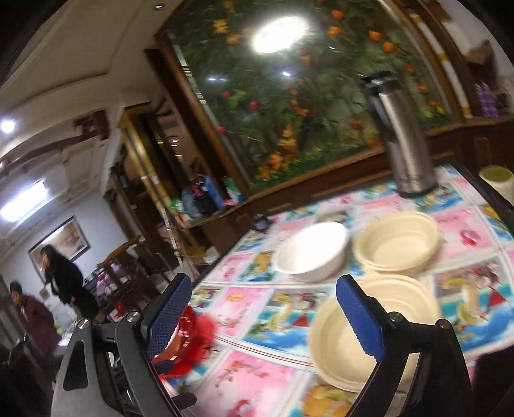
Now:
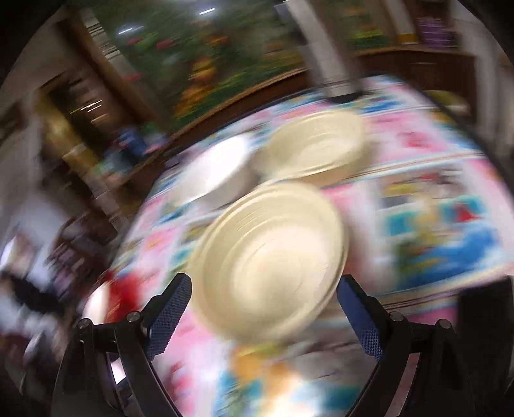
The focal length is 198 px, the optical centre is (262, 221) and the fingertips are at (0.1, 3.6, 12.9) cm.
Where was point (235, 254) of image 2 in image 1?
[341, 326]
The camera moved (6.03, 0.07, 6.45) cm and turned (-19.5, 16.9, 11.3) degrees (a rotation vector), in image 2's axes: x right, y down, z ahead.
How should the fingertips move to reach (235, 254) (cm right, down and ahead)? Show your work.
Match in image 1: (341, 326)
Lens distortion: too large to triangulate
Depth: about 20.3 cm
Right of the camera = (x - centre x) * depth / focal length = (235 - 262) * 20.3 / 198 = -2.8 cm
Down from the camera = (y - centre y) * depth / focal length = (254 - 221) * 20.3 / 198 = 3.4 cm
From the fingertips = (right, down, depth) - fingertips = (-2.8, 3.4, 20.3) - (0.1, 3.6, 12.9) = (-2.9, -0.2, 7.4) cm
Would the fingertips close on that exact spot? no
